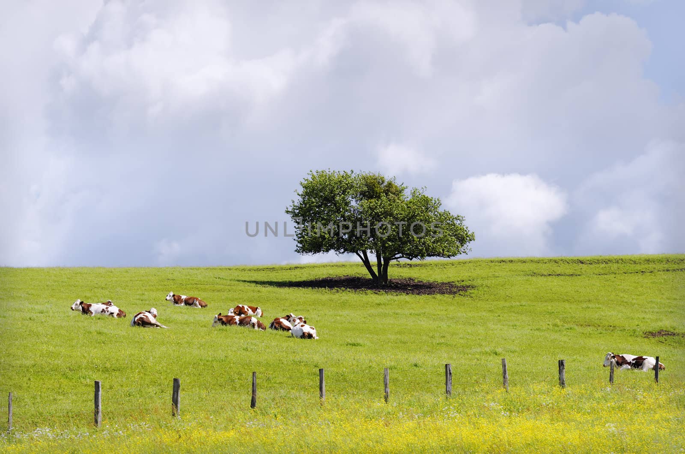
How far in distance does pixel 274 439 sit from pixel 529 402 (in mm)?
8357

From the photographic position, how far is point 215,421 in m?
15.7

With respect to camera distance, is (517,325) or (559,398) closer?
(559,398)

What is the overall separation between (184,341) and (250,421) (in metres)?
12.5

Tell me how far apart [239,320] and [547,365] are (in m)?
16.0

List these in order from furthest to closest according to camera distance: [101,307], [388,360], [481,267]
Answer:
[481,267]
[101,307]
[388,360]

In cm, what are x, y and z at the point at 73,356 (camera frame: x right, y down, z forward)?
(-1074, 516, 2353)

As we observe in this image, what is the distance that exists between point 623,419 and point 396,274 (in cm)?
5210

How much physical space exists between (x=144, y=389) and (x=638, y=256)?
235 feet

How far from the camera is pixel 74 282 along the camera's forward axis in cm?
5184

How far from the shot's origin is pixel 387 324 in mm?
37875

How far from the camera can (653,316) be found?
141 feet

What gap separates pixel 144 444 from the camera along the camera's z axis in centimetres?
1391

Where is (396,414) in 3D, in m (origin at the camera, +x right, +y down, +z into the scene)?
(1.49, 5.19, 16.31)

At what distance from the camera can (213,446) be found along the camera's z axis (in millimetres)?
13625

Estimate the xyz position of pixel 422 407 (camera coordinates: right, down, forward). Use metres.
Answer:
(2.34, 5.28, 17.27)

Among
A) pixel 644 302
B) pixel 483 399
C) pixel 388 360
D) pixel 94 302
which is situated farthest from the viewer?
pixel 644 302

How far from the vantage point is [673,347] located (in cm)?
3447

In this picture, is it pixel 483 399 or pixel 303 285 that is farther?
pixel 303 285

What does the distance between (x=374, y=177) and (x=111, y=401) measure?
49.3 metres

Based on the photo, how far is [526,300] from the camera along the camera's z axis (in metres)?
50.6

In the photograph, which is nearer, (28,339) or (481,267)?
(28,339)

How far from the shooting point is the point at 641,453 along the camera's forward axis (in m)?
12.9
